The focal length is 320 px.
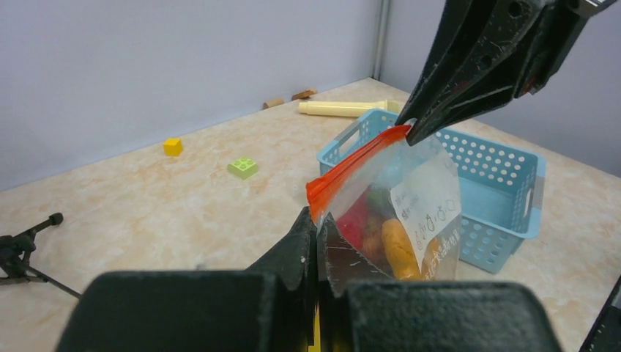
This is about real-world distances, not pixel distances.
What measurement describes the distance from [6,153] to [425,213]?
0.683m

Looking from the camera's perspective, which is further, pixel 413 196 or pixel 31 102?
pixel 31 102

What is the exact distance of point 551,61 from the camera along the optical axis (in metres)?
0.192

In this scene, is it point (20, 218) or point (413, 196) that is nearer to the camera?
point (413, 196)

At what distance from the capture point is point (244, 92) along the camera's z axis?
0.765 meters

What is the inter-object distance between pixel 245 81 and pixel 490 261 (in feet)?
2.042

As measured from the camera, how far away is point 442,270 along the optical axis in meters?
0.238

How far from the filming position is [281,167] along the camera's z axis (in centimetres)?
59.4

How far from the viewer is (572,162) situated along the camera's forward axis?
2.047ft

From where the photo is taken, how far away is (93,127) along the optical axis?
59.8 centimetres

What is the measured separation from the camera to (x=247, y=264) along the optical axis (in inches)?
16.53

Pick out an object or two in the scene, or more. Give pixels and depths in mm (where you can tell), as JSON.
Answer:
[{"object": "light-blue basket", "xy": [505, 183], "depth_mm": 532}, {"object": "zipper", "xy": [359, 158]}, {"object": "green cube", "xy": [242, 168], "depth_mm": 559}, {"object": "zip-top bag", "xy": [421, 209], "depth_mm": 239}]

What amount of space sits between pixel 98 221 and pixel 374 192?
18.17 inches

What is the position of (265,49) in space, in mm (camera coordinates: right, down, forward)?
(-118, -298, 743)

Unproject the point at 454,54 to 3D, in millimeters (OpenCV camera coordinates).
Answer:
(90, -78, 203)

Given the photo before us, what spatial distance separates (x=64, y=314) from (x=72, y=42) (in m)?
0.426

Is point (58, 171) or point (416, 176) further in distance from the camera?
point (58, 171)

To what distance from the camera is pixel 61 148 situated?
581 millimetres
